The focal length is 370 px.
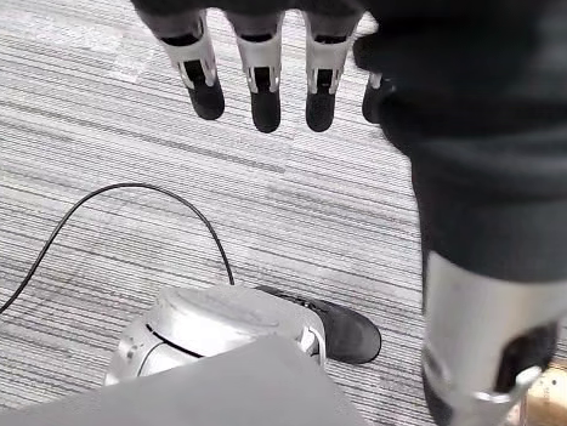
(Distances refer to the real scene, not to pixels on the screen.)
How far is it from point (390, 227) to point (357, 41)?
495mm

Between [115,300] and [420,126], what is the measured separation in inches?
22.26

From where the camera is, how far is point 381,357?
19.51 inches

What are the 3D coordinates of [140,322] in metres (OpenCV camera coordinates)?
(-0.092, 0.071, 0.244)

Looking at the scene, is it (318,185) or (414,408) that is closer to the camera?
(414,408)

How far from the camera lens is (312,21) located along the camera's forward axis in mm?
119

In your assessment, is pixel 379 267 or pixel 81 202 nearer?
pixel 379 267

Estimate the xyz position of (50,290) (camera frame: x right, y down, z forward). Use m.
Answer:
(-0.336, 0.113, 0.555)

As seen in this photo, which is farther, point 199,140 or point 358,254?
point 199,140

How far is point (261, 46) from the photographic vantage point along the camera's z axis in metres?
0.140

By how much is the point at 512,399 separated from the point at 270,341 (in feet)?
0.447

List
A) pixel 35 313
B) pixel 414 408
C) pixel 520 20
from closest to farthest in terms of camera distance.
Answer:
pixel 520 20 < pixel 414 408 < pixel 35 313

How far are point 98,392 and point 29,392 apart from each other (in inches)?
18.45

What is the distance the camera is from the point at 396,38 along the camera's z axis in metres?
0.061

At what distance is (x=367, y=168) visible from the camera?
1.873 feet

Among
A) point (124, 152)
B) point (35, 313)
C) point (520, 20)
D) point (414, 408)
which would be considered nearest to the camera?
point (520, 20)

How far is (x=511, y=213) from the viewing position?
63mm

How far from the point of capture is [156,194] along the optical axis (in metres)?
0.583

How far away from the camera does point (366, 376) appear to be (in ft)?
1.609

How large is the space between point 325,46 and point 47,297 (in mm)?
576

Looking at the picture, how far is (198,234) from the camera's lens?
560mm

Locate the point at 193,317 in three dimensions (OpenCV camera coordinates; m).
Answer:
(-0.056, 0.066, 0.234)

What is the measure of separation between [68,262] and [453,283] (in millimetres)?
604
